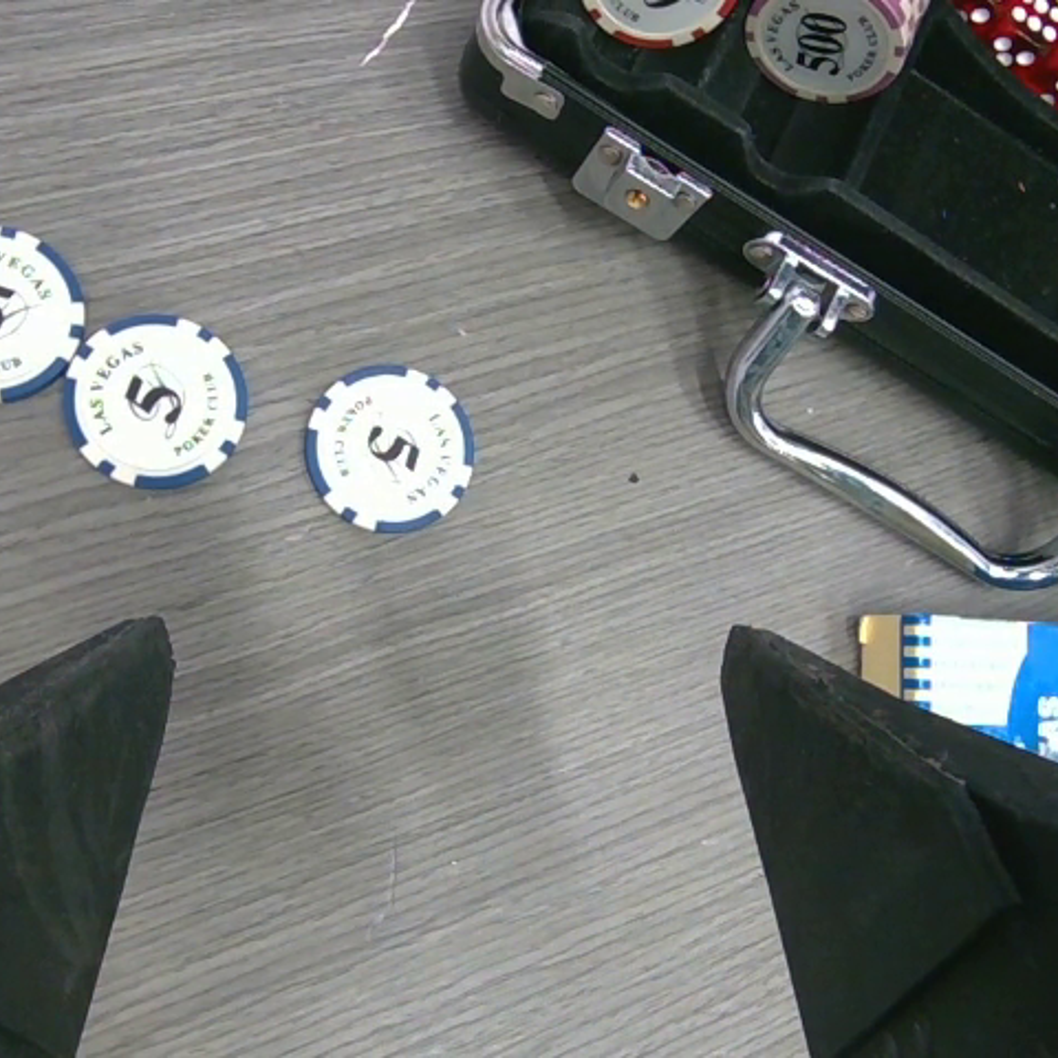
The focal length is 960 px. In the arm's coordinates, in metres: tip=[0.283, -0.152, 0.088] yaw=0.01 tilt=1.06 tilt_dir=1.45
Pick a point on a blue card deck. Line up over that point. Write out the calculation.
Blue card deck: pixel (1050, 686)
Spot straight below the gripper: (373, 666)
Error right in the picture ≈ 0.168 m
Error up in the picture ≈ -0.005 m
Picture right, in the arm's axes = (cos(yaw), sin(yaw)) = (cos(0.01), sin(0.01)) = (1.000, 0.010)
Picture up, in the arm's axes = (-sin(yaw), cos(yaw)) = (-0.010, 1.000)
Move = error right × picture right + error up × picture up = 0.168 × (1.000, 0.010) + (-0.005) × (-0.010, 1.000) = (0.168, -0.003) m
New position = tip + move = (0.283, -0.152) + (0.168, -0.003) = (0.451, -0.155) m
Distance to move = √(0.168² + (-0.003)²) = 0.168 m
Lined up before moving (within 0.02 m)? 0.168 ≥ 0.02, so no
